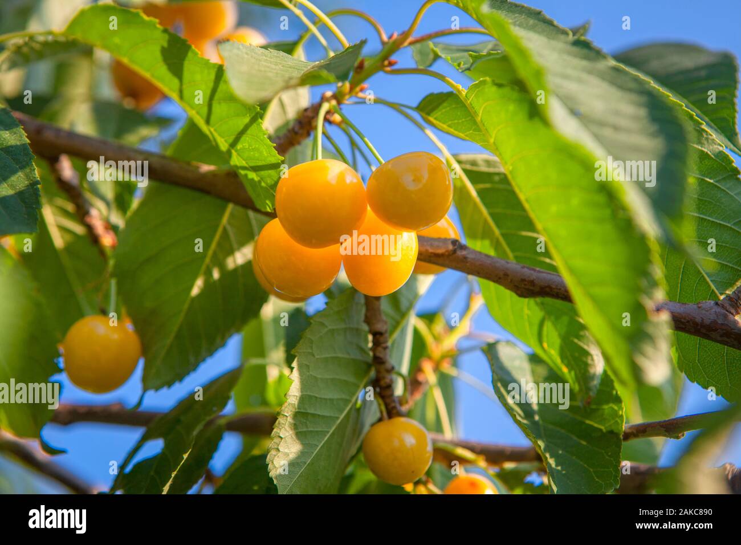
### How long would the cluster of yellow cherries seen at x=353, y=226 be if I held it up to a ruler (cm)?
4.7 centimeters

### The thin twig seen at x=382, y=356 from the green leaf seen at x=573, y=224, distance (cm)?
9.5 centimeters

### how wide the thin twig seen at x=382, y=356 is (cm)?
0.4 centimeters

### Can the hand, opened 0.8 centimeters, get around the ripe cherry seen at x=320, y=202? Write 1 for yes and 0 for no.
0

### The thin twig seen at x=382, y=356 — depth (cm)?
26.6 centimeters

### Using depth, how far is the cluster of yellow cherries seen at x=353, y=226 from the ripe cherry seen at x=320, y=202 (cm)?
1.1 centimeters

### I want the one farther from the camera, the cluster of yellow cherries seen at x=353, y=226 or the green leaf seen at x=573, y=224.
the cluster of yellow cherries

